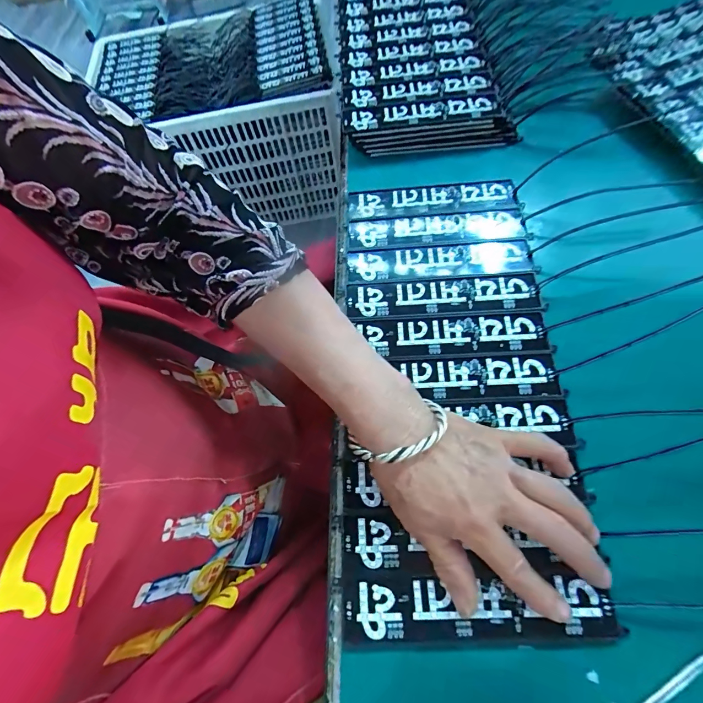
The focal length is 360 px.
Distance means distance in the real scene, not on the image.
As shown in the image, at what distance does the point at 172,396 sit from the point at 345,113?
1.178 ft

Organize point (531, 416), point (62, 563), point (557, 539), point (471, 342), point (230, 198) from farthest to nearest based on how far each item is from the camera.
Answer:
point (471, 342)
point (531, 416)
point (230, 198)
point (557, 539)
point (62, 563)

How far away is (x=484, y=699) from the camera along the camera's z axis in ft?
0.722

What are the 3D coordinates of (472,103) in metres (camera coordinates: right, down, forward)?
(0.140, -0.286, 0.415)

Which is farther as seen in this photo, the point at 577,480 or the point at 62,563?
the point at 577,480

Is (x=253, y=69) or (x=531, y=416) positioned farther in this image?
(x=253, y=69)

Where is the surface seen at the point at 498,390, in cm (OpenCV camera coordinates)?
(12.0, 3.2, 29.2)

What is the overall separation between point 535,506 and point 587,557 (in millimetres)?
41

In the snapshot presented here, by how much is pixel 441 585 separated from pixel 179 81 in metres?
1.441

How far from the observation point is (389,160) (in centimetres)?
43.2

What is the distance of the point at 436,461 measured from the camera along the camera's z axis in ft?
0.749

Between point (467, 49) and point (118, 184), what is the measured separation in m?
0.498

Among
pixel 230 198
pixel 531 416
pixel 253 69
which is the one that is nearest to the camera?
pixel 230 198

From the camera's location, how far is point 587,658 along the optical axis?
22.3 centimetres

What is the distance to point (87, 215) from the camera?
0.215m

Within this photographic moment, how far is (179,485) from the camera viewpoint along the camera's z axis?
0.251 meters

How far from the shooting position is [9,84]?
0.169 m

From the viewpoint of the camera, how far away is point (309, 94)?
0.968 metres

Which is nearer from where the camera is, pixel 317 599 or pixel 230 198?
pixel 230 198

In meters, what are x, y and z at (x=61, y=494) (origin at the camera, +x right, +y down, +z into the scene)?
(-0.134, 0.066, 0.166)

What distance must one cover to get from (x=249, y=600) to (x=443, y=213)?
1.287 feet

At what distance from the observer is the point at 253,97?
0.983 metres
